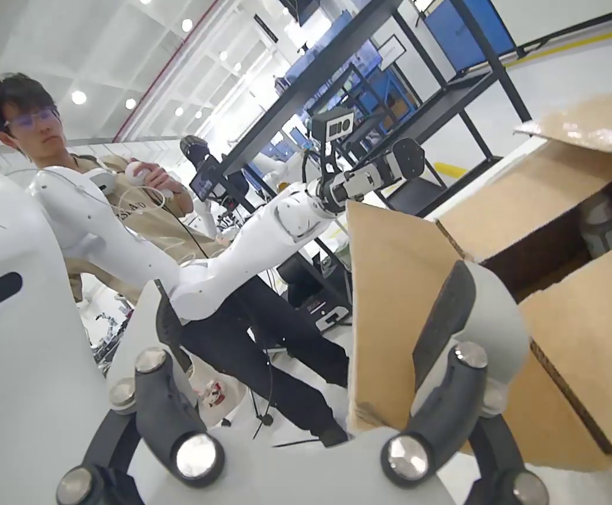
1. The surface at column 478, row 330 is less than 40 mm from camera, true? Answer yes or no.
no
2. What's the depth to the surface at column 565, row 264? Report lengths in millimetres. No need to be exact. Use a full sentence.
The distance between the lens and the surface at column 565, row 264 is 326 mm.
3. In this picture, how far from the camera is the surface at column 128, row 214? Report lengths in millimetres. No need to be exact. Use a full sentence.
As far as I can tell, the surface at column 128, row 214 is 868 mm from the camera.
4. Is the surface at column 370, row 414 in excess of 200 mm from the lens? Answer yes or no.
no
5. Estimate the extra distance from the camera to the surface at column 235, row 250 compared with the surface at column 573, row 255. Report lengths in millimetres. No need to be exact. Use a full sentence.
Relative to the camera, the surface at column 235, row 250 is deeper than the surface at column 573, row 255 by 288 mm.
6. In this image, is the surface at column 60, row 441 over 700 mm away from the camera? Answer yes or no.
no
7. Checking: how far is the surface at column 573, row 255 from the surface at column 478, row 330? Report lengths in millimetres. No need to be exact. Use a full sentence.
The surface at column 573, row 255 and the surface at column 478, row 330 are 368 mm apart.
